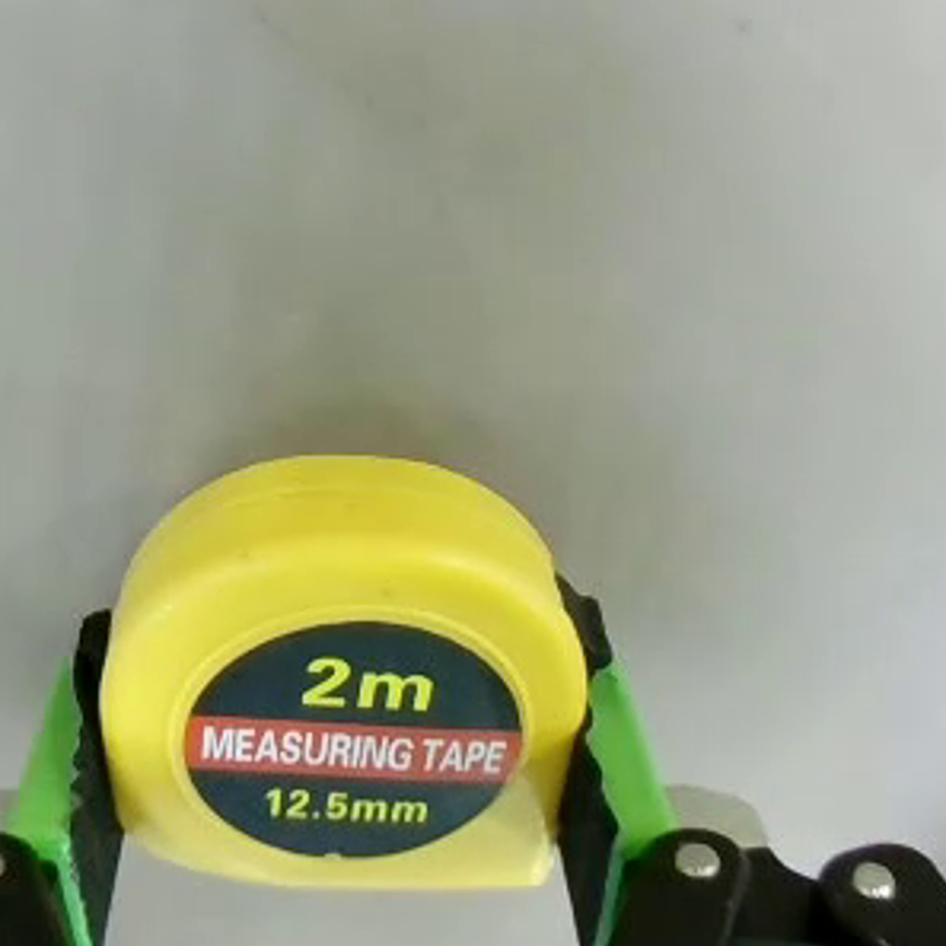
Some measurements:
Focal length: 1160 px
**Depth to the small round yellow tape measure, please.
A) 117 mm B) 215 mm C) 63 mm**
A)

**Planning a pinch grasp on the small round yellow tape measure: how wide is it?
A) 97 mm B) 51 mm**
B)

